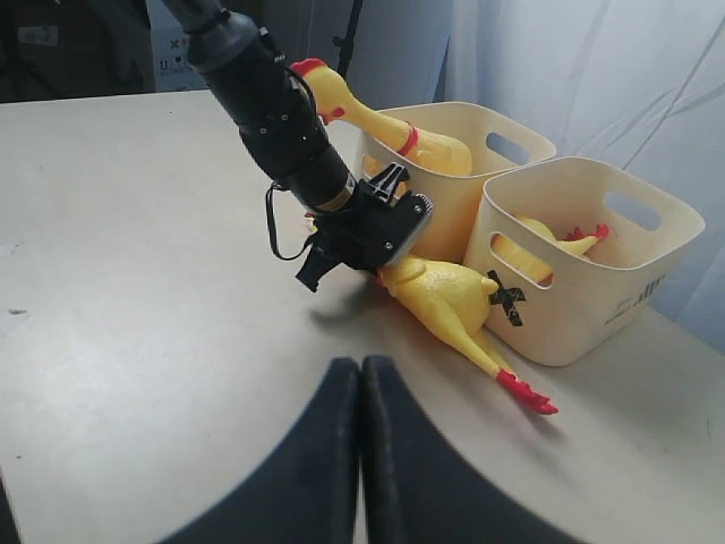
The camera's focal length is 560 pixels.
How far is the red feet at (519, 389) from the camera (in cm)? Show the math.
Real span: about 6.4 cm
Endpoints: (497, 375), (555, 413)
Span in the image = sqrt((555 - 497)^2 + (413 - 375)^2) = 69 px
Distance = focal length * real span / span in the image = 560 * 6.4 / 69 = 51.9 cm
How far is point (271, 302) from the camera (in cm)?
59.5
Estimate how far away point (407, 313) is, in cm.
61.6
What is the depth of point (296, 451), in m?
0.080
